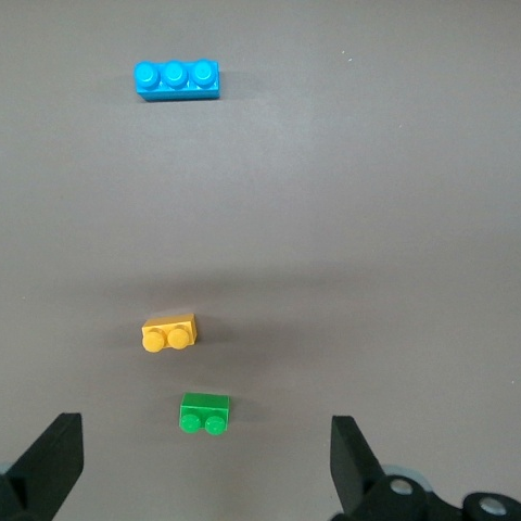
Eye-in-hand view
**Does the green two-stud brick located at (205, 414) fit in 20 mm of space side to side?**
No.

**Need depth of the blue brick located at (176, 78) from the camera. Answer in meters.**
0.455 m.

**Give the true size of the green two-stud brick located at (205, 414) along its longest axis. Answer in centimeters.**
6.3 cm.

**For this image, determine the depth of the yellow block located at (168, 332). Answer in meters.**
0.526 m.

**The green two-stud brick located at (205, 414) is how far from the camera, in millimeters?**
539 mm.

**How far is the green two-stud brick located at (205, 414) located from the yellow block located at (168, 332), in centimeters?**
11.7 cm.

